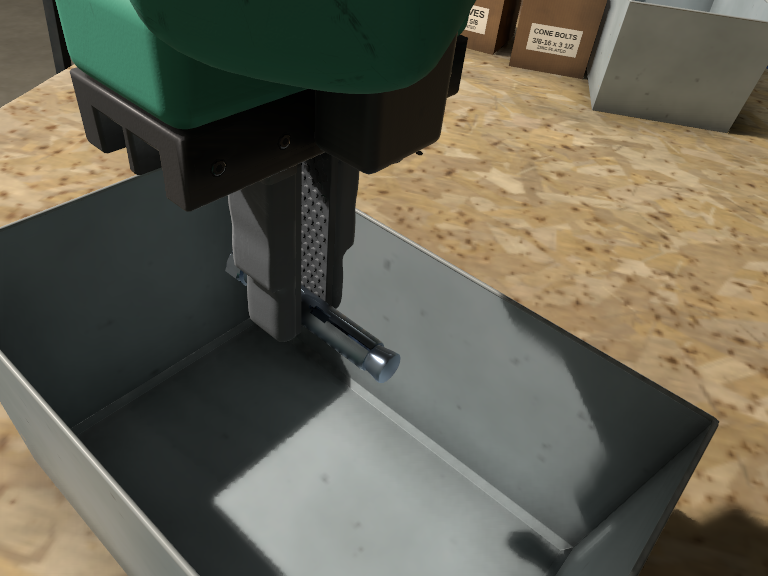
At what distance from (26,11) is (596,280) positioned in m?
3.838

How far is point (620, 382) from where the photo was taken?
0.855 ft

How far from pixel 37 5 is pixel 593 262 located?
390.1 centimetres

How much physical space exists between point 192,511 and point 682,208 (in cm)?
54.8

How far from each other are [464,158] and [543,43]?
0.305 meters

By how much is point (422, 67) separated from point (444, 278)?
8.26 inches

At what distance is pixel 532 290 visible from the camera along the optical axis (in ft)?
1.661

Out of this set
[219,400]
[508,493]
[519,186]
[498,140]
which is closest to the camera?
[508,493]

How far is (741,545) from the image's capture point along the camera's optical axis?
0.351m

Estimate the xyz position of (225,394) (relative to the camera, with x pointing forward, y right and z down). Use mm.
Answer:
(394, -104, 70)

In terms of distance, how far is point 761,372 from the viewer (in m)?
0.458

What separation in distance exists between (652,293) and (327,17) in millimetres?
488

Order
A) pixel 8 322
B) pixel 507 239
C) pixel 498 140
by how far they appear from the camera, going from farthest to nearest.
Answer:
pixel 498 140
pixel 507 239
pixel 8 322

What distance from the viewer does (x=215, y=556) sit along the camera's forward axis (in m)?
0.316

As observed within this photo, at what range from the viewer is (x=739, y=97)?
0.736 m

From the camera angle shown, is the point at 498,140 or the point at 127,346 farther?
the point at 498,140

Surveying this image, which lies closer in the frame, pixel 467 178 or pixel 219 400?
pixel 219 400

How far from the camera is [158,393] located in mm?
390

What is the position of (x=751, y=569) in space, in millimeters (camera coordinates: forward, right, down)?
(341, 207, 159)

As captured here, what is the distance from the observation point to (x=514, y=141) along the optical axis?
2.312 feet

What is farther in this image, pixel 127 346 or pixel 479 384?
pixel 127 346

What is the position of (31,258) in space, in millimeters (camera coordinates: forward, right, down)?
(304, -178, -15)

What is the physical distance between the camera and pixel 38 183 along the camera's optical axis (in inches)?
21.99
